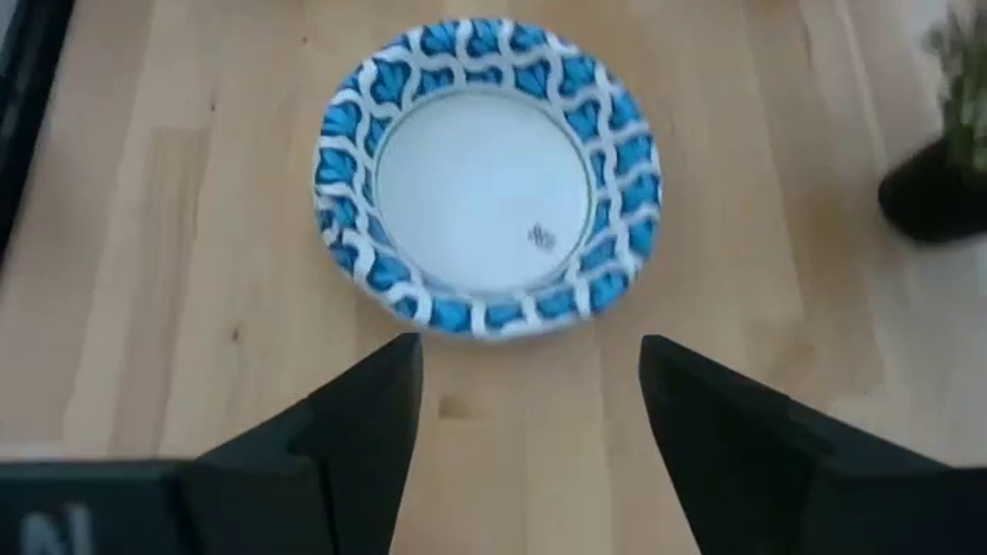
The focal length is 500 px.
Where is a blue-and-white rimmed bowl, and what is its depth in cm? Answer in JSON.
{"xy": [488, 190], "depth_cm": 30.2}
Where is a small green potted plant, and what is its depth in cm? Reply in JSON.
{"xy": [933, 191], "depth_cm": 31.7}
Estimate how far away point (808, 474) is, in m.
0.061
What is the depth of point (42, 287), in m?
0.268
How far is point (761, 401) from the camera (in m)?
0.074
